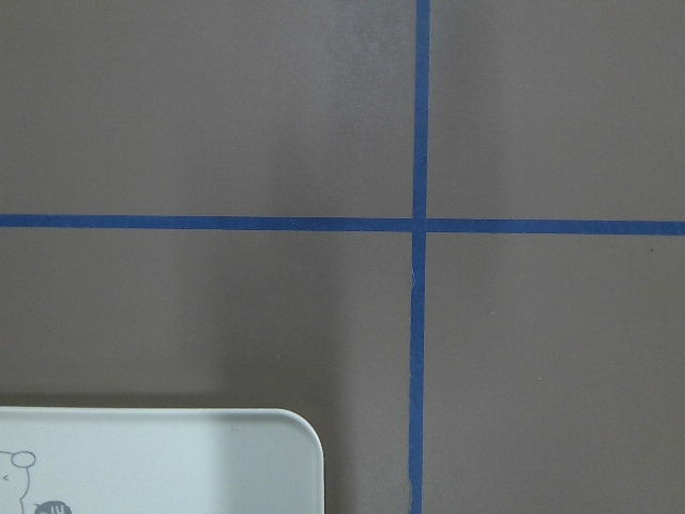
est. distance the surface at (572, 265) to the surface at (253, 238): 23.4 cm
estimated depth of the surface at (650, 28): 36.1 cm
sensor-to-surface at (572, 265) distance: 35.7 cm
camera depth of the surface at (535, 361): 35.6 cm
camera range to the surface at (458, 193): 36.3 cm
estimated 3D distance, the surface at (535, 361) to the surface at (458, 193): 13.4 cm
